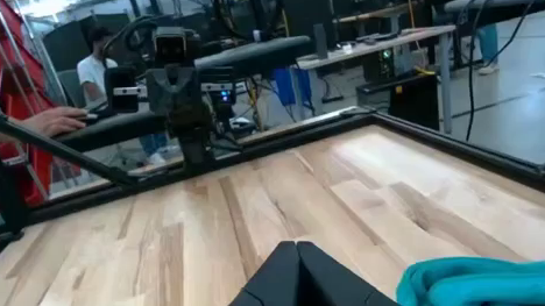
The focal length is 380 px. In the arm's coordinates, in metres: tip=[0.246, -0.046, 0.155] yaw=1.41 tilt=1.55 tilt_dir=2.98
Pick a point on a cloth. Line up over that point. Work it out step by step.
Cloth: pixel (485, 297)
Spot straight below the gripper: below the picture
Error right in the picture ≈ 0.109 m
Error up in the picture ≈ 0.104 m
Picture right, in the arm's axes = (cos(yaw), sin(yaw)) = (cos(1.41), sin(1.41)) = (0.160, 0.987)
Picture up, in the arm's axes = (-sin(yaw), cos(yaw)) = (-0.987, 0.160)
Move = error right · picture right + error up · picture up = 0.109 · (0.160, 0.987) + 0.104 · (-0.987, 0.160) = (-0.085, 0.124) m
New position = tip + move = (0.246, -0.046) + (-0.085, 0.124) = (0.161, 0.078) m
Distance to move = √((-0.085)² + 0.124²) = 0.150 m
Lined up already (within 0.02 m)? 0.150 ≥ 0.02, so no
